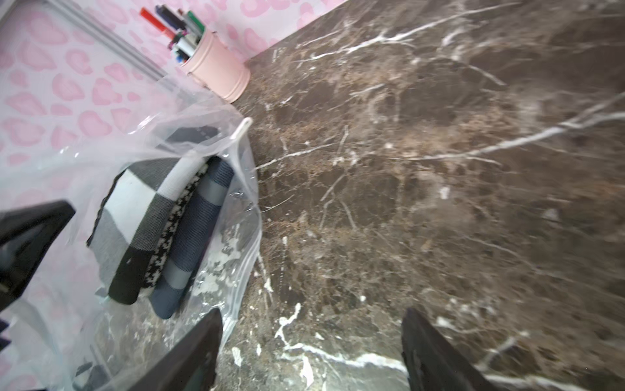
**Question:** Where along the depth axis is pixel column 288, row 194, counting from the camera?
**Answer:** 0.315 m or so.

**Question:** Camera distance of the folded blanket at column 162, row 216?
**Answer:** 0.322 m.

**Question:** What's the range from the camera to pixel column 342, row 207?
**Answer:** I'd estimate 0.257 m.

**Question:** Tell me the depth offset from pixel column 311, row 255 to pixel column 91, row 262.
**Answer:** Depth difference is 0.368 m.

